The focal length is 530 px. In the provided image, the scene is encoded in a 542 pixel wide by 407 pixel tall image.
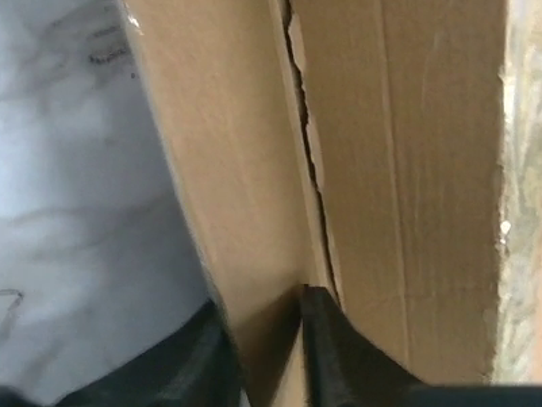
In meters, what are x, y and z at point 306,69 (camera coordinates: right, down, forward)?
(0.008, -0.029, 0.115)

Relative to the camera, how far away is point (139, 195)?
0.124m

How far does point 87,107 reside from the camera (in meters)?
0.110

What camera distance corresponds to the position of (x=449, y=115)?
0.097m

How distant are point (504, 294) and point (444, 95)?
0.154ft

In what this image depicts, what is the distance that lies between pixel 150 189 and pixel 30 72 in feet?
0.118

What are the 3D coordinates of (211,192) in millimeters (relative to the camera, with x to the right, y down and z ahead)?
(-11, -2, 104)

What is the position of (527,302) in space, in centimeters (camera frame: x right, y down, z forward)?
(6.3, 2.4, 12.5)

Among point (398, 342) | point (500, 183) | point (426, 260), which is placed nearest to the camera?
point (500, 183)

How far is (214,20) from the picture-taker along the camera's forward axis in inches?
3.74

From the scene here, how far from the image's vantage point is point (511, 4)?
8.2cm

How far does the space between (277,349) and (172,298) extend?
0.100 feet

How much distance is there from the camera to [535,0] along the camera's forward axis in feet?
0.287

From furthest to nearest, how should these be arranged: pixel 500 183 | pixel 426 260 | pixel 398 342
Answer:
pixel 398 342 > pixel 426 260 > pixel 500 183

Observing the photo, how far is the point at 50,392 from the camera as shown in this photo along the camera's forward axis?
0.124 metres

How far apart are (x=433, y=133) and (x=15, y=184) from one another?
0.082m

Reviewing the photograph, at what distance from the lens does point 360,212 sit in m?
0.126

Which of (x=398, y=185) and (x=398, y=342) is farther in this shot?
(x=398, y=342)

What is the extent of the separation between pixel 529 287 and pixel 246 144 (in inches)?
2.95

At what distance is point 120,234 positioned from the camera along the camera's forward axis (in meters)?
0.124

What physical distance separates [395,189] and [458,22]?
3.9 centimetres

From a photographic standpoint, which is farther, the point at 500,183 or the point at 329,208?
the point at 329,208
